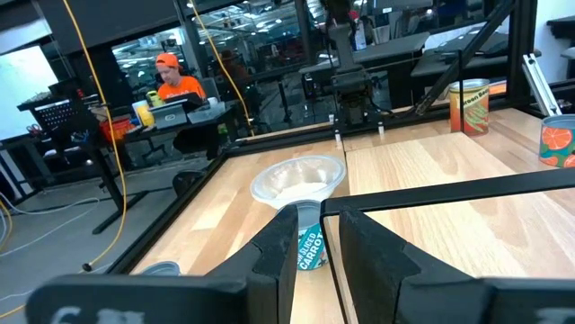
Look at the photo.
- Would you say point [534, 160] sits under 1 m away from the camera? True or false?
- True
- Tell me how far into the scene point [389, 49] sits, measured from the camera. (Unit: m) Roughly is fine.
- 1.2 m
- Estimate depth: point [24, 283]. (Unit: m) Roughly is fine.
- 2.1 m
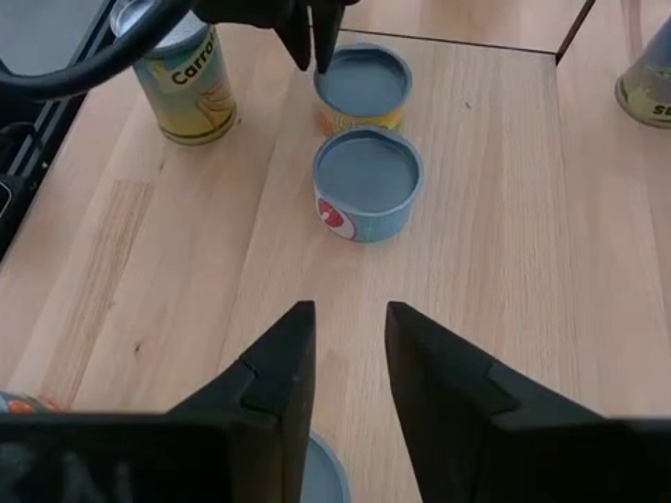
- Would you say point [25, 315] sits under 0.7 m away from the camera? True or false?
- True
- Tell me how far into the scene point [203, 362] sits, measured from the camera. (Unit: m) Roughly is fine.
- 0.3 m
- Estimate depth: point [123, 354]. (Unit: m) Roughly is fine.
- 0.3 m
